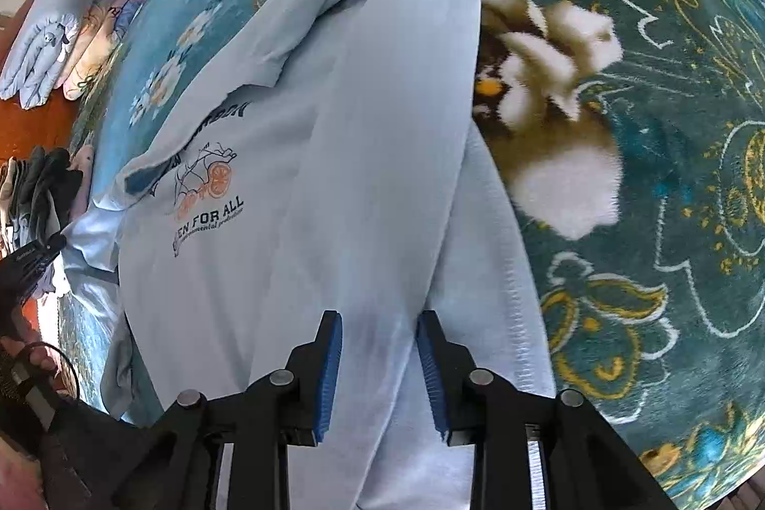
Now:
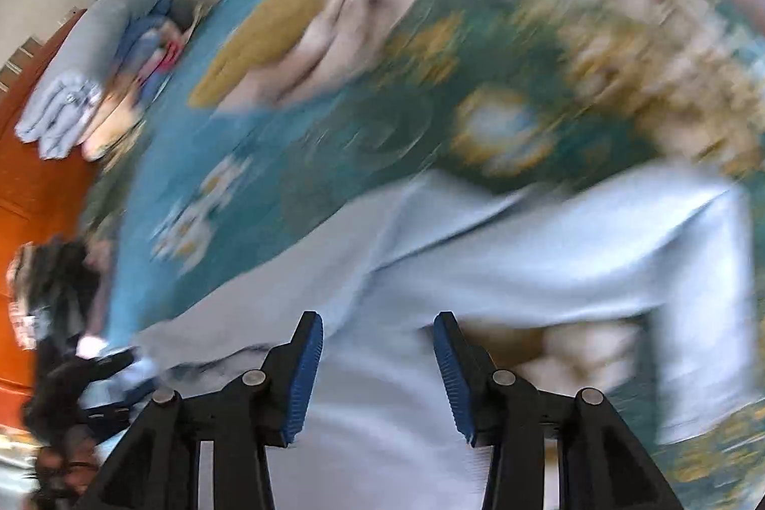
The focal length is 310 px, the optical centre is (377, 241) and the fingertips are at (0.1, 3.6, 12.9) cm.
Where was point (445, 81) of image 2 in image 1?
out of view
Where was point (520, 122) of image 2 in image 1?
out of view
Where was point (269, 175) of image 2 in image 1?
[239, 1]
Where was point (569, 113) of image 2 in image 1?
out of view
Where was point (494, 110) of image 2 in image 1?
out of view
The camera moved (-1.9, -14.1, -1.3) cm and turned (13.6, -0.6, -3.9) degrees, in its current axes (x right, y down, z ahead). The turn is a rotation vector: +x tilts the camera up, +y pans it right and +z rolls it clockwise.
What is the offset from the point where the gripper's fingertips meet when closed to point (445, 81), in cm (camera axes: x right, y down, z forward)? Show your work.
Match in image 1: out of view, so can't triangulate
Estimated depth ≈ 25.9 cm
Right of the camera ≈ 6.4 cm
Down from the camera ≈ -15.1 cm
From the fingertips = (right, down, depth) − fingertips = (6.4, -15.1, 25.9) − (0.1, 3.6, 12.9) = (6.3, -18.7, 13.0) cm
Between the fingers? no
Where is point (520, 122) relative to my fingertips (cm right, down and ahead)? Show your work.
Match in image 1: out of view, so can't triangulate
Estimated depth ≈ 21.3 cm
Right of the camera ≈ 11.3 cm
Down from the camera ≈ -9.4 cm
From the fingertips = (right, down, depth) − fingertips = (11.3, -9.4, 21.3) − (0.1, 3.6, 12.9) = (11.2, -13.0, 8.4) cm
Between the fingers? no
